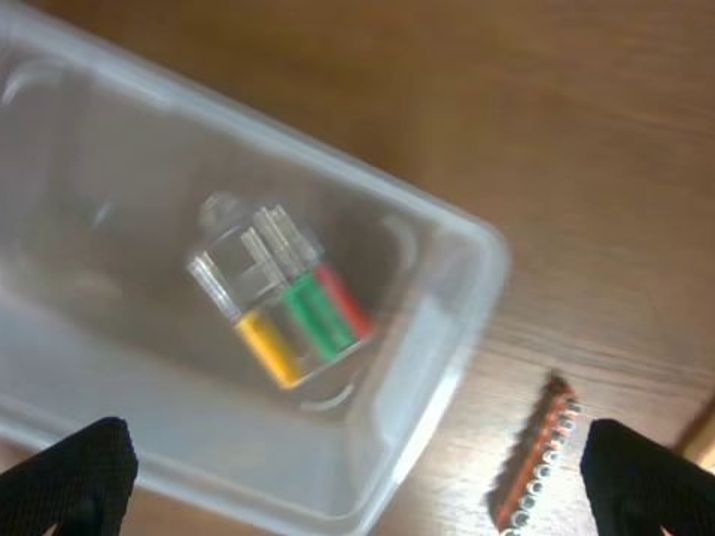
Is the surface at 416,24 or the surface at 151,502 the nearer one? The surface at 416,24 is closer.
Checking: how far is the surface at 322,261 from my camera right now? Estimated at 0.320 meters.
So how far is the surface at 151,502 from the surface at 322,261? approx 0.221 meters
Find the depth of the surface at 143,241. Approximately 0.315 meters.
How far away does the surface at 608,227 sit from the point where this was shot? Close to 0.321 meters.
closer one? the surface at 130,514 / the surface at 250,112 The surface at 250,112 is the nearer one.
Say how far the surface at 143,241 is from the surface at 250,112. Somewhere around 0.109 meters.
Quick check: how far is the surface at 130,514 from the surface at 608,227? About 0.397 meters apart.
